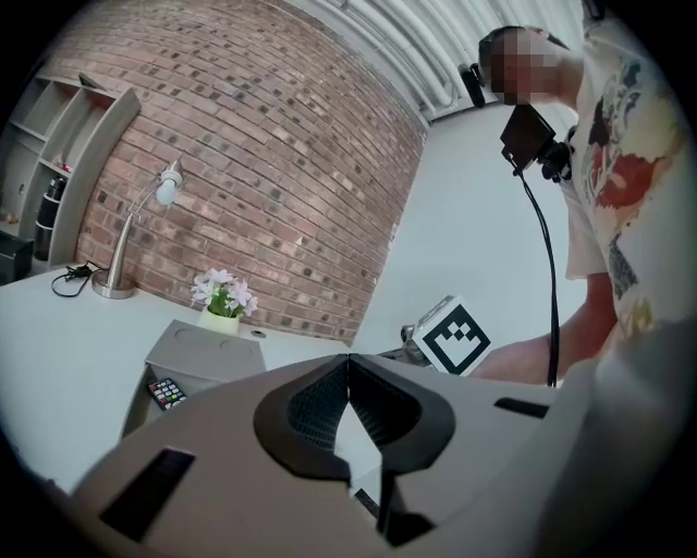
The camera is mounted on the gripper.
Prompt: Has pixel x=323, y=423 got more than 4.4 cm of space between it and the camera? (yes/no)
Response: Yes

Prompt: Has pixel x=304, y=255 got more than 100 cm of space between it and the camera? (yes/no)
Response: No

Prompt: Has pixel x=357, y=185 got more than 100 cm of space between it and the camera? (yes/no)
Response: No

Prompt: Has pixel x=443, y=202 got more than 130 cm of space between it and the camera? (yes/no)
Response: No

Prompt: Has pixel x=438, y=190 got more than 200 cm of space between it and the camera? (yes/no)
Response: No

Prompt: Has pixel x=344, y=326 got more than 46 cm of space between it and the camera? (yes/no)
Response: Yes

